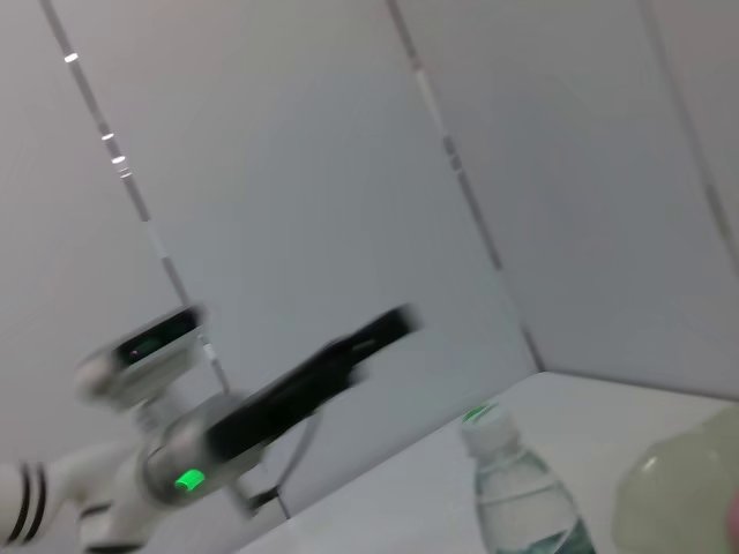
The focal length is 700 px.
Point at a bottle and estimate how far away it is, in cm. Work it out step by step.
Pixel: (520, 498)
Endpoints: (475, 504), (554, 473)
Apparent size = √((554 - 475)² + (504 - 473)²) = 85 px
True size ≈ 5.1 cm
Depth = focal length × true size / apparent size = 700 × 5.1 / 85 = 42.0 cm
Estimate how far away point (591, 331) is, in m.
0.857
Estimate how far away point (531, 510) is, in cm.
39.9
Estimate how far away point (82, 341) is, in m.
0.821
